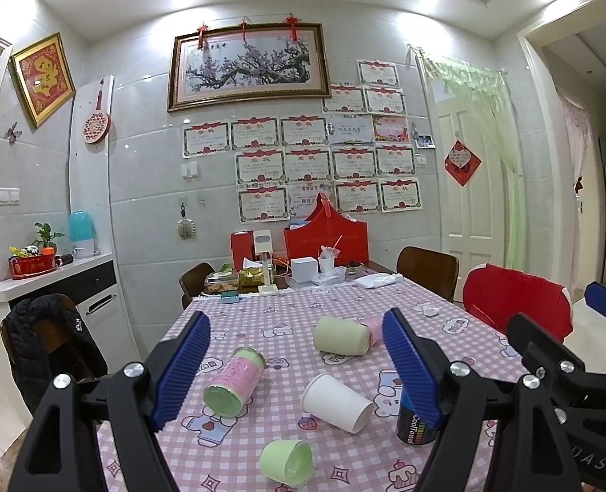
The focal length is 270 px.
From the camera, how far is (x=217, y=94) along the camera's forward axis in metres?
1.365

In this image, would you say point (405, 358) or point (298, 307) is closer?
point (405, 358)

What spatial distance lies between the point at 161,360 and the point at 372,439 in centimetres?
34.9

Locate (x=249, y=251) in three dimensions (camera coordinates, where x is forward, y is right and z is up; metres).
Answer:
(1.351, -0.267, -0.030)

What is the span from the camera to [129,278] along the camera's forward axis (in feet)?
4.738

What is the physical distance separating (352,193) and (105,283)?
60.83 inches

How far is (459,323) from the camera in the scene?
1.952 feet

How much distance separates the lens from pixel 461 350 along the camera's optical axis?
0.477 metres

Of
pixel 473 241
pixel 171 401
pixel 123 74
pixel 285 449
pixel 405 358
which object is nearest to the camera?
pixel 171 401

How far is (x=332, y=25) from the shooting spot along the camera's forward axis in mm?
1384

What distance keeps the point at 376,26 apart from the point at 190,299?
2.037 metres

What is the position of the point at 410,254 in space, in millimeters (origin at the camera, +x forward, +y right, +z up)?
(1249, 516, -41)

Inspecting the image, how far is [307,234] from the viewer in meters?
1.330

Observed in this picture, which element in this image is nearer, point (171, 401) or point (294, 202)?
point (171, 401)

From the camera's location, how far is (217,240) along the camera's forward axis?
1487 mm

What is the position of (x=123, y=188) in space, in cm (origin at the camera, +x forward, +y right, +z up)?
(137.3, -108.0, 34.5)

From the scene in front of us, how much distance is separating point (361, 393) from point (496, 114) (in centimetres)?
229.6

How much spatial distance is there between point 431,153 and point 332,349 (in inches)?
60.30

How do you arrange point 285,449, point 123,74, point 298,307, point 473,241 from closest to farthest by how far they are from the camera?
point 285,449 < point 298,307 < point 123,74 < point 473,241

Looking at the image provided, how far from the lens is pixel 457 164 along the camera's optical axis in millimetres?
2174

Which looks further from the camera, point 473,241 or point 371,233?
point 473,241

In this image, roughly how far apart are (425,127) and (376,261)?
0.939 metres

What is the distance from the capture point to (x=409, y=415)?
0.269 metres
